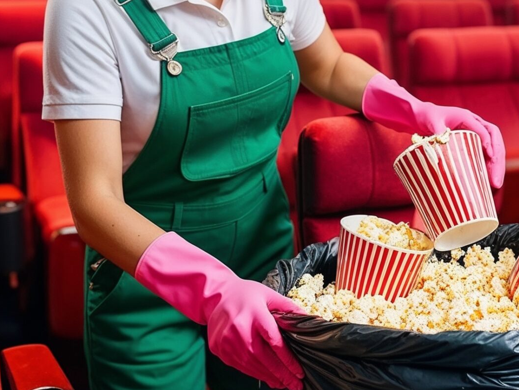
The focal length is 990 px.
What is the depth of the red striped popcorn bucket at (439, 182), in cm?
94.0
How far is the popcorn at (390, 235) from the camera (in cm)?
93.0
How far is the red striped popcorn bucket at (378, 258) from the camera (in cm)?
88.7
